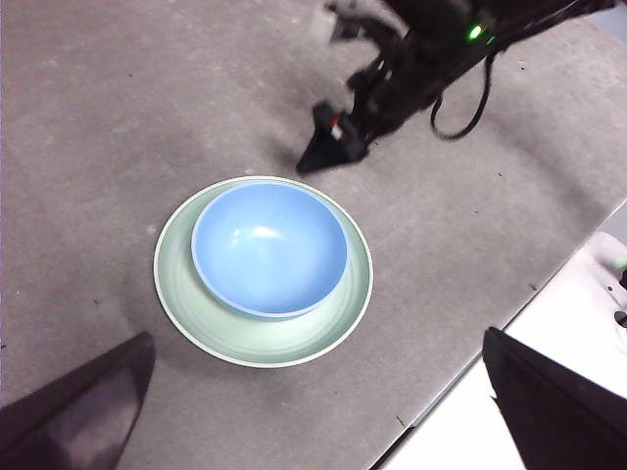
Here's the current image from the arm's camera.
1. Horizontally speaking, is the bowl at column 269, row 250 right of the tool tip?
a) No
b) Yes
a) No
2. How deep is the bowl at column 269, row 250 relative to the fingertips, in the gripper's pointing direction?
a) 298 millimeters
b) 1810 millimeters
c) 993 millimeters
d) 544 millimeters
a) 298 millimeters
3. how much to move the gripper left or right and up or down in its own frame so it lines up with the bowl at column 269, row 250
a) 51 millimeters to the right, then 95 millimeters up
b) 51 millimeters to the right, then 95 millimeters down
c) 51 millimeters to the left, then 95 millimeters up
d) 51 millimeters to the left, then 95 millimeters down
d) 51 millimeters to the left, then 95 millimeters down
